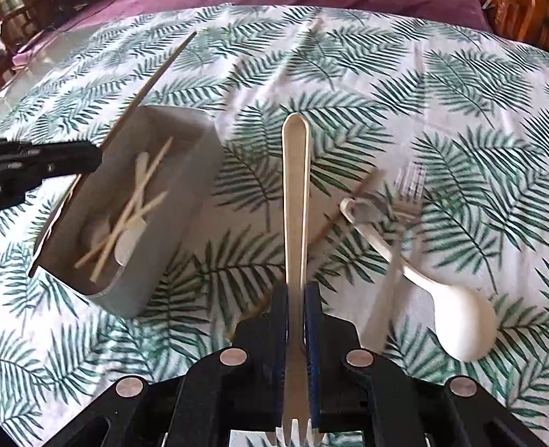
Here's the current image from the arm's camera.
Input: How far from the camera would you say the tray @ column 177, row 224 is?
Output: 0.285 metres.
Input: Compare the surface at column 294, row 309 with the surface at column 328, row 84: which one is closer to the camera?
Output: The surface at column 294, row 309.
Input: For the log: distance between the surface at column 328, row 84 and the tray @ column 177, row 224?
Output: 0.259 metres.
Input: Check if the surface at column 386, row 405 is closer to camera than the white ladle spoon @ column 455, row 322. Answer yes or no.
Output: Yes.
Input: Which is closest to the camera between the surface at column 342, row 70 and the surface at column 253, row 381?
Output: The surface at column 253, row 381.
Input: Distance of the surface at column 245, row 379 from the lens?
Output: 0.077 metres.
